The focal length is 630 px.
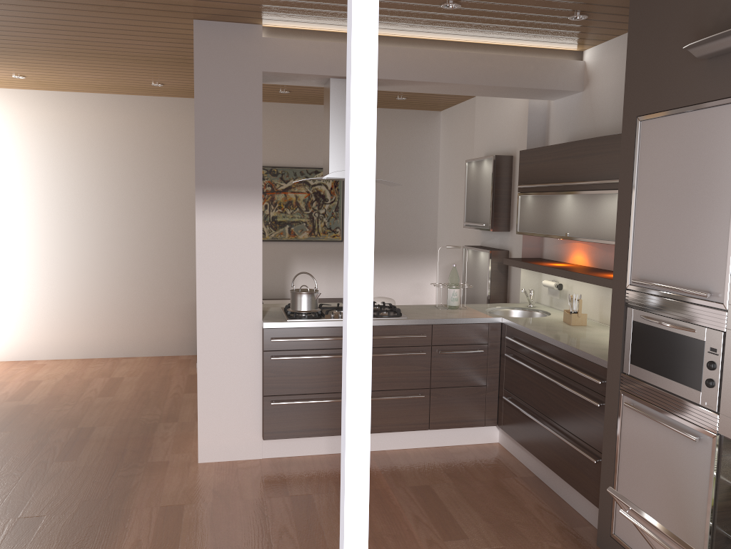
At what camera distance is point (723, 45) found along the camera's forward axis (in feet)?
7.28

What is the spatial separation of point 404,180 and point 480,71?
9.89 ft

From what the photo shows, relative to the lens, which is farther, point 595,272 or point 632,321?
point 595,272

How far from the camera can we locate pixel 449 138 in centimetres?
686

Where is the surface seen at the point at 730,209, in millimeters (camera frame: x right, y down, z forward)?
(1319, -233, 2287)

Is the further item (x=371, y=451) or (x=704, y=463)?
(x=371, y=451)

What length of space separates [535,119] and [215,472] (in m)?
3.35

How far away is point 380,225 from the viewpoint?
23.3 ft

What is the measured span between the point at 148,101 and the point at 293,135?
149 centimetres

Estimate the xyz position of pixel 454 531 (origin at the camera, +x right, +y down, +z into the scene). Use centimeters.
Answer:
(45, 131, 322)

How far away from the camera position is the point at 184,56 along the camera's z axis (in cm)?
465

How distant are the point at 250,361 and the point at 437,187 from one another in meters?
3.87

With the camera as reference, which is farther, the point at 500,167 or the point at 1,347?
the point at 1,347

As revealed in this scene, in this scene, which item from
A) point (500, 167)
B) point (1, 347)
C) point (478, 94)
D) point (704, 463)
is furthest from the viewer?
point (1, 347)

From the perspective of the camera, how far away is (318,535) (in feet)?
10.3

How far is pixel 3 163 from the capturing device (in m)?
6.22

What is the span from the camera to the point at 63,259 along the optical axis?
253 inches

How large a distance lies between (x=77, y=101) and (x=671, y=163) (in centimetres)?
569

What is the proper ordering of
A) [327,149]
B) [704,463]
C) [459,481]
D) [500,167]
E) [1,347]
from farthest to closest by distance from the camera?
[1,347] → [500,167] → [327,149] → [459,481] → [704,463]

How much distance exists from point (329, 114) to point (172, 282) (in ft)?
11.2

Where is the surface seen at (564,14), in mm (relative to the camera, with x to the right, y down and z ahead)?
(1094, -1428, 3485)

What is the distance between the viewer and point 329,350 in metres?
4.03

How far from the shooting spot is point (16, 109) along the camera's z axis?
6.19 metres
